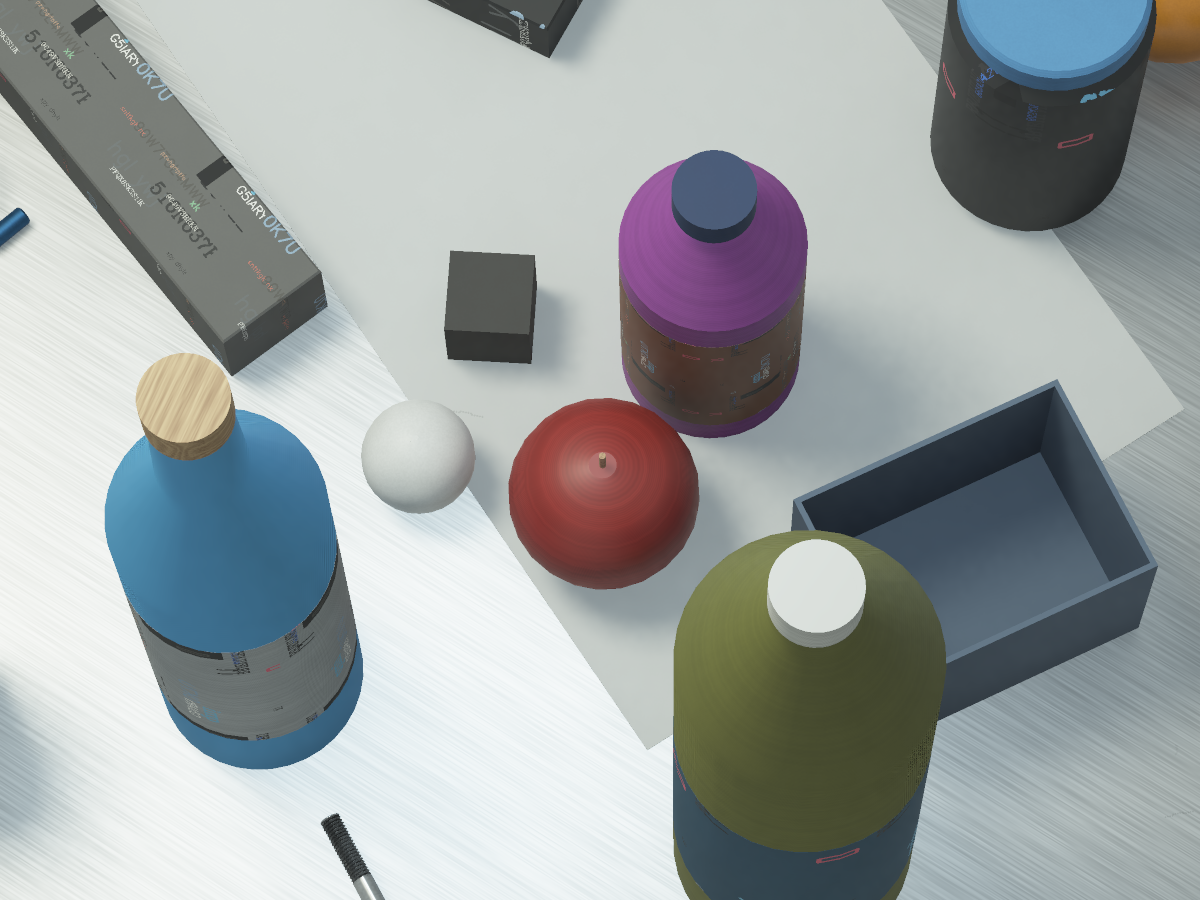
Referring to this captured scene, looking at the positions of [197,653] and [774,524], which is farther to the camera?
[774,524]

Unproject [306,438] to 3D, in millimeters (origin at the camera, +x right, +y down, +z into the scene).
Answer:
(-112, -4, 1793)

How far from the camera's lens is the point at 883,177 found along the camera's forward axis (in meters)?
1.824

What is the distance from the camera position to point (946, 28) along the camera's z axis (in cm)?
171.8

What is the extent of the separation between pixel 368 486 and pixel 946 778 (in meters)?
0.245

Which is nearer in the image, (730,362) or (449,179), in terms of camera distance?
(730,362)

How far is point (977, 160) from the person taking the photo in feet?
5.790

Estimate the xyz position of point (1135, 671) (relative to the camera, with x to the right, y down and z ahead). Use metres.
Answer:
(0.200, 0.083, 1.758)

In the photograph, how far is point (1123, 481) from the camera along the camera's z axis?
5.848 feet

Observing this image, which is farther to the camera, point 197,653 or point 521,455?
point 521,455

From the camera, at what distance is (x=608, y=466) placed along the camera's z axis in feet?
5.635

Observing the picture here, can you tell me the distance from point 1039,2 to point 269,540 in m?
0.352

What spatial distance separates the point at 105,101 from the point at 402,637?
236mm

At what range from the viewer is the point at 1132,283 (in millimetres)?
1809

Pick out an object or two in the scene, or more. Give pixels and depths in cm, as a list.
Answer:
- bottle (803, 721): 148.3 cm
- bolt (351, 858): 172.7 cm

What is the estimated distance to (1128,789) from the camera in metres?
1.743

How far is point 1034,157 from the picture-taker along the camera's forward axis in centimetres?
174.1

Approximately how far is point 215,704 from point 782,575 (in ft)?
0.986
